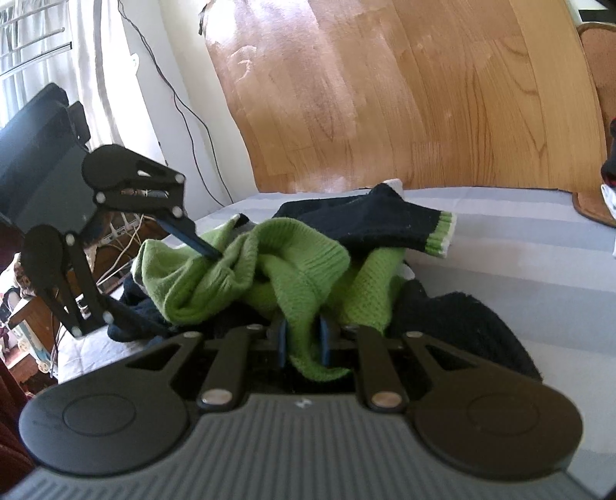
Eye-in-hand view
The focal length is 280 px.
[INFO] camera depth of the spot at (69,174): 16 centimeters
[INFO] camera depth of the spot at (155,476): 3 centimeters
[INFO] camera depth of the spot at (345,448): 4 centimeters
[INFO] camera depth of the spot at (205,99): 78 centimeters
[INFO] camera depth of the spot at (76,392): 5 centimeters
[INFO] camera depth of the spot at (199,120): 85 centimeters
